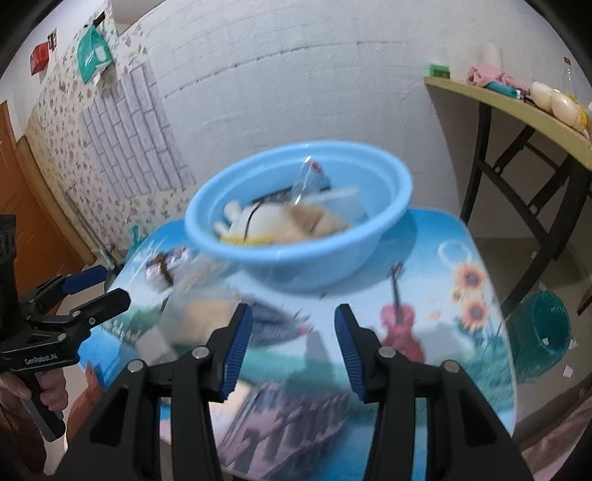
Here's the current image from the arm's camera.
Operator: Checking: how far is point <261, 92> from my camera right now in centimetres? Round it. Just the number.
Robot: 58
Operator: Between point <118, 347> and point <261, 92>, what's the distance in centimetres? Round it. Just the number.
Robot: 74
Operator: Calculate the distance from point <192, 94> to point <153, 221>. I need it in centimetres. Round it. Just the number.
Robot: 75
